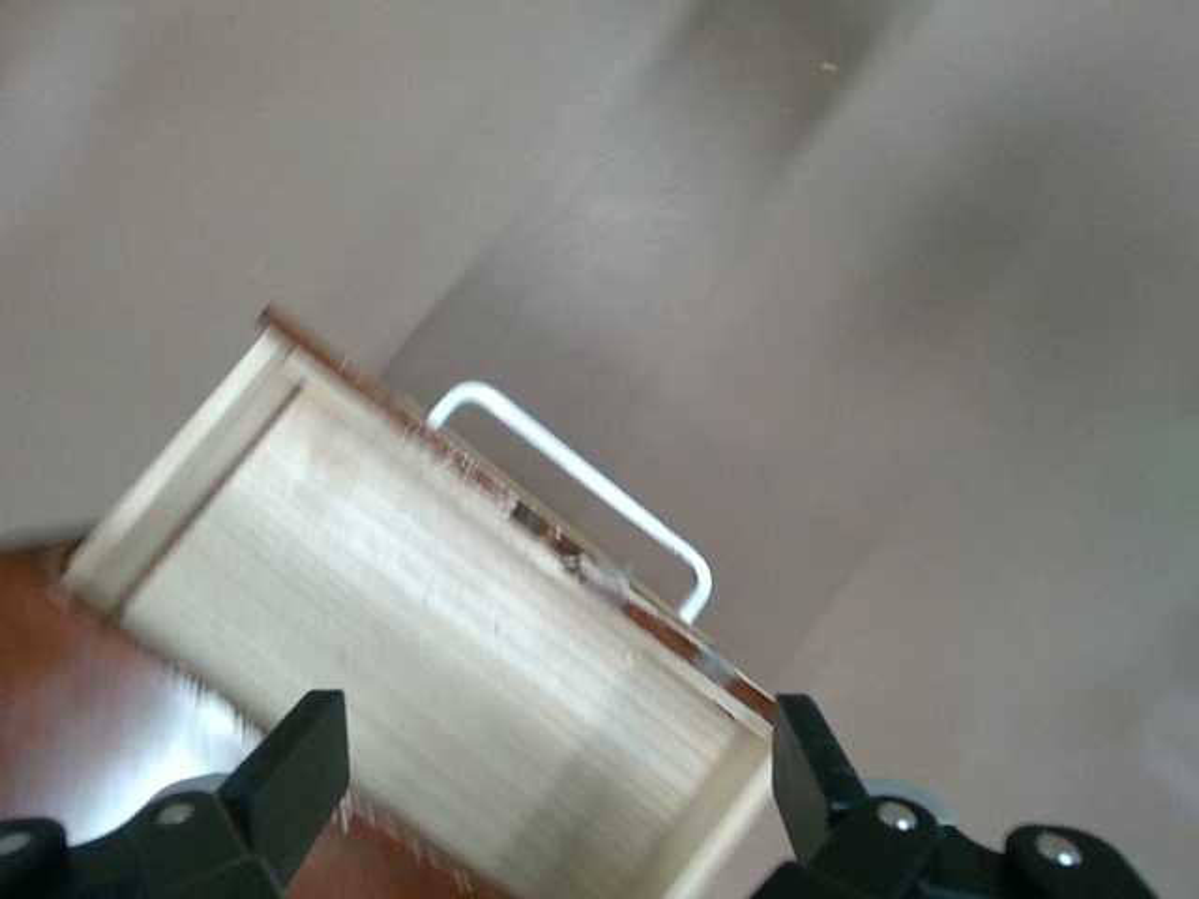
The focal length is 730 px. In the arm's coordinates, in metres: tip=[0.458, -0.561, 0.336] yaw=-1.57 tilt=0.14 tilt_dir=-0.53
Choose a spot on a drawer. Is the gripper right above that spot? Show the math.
Drawer: at (431, 618)
Spot straight below the gripper: (557, 589)
Gap right in the picture ≈ -0.067 m
Gap up in the picture ≈ -0.014 m
Picture right, in the arm's axes = (cos(yaw), sin(yaw)) = (cos(-1.57), sin(-1.57)) = (0.001, -1.000)
Picture up, in the arm's axes = (-sin(yaw), cos(yaw)) = (1.000, 0.001)
Move = gap right * picture right + gap up * picture up = -0.067 * (0.001, -1.000) + (-0.014) * (1.000, 0.001) = (-0.014, 0.067) m
Target = tip + move = (0.458, -0.561) + (-0.014, 0.067) = (0.444, -0.494) m
Length of the move = sqrt((-0.014)^2 + 0.067^2) = 0.068 m
Lined up (within 0.02 m)? 0.068 >= 0.02, so no
